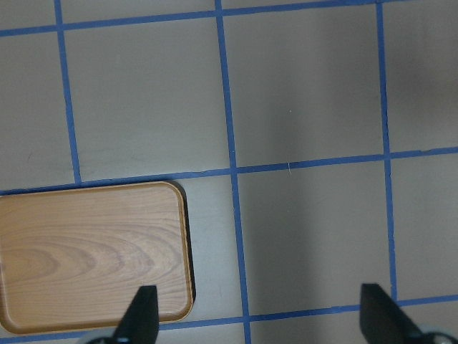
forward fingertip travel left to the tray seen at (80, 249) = 35 cm
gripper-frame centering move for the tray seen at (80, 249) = 25 cm to the left / 10 cm down
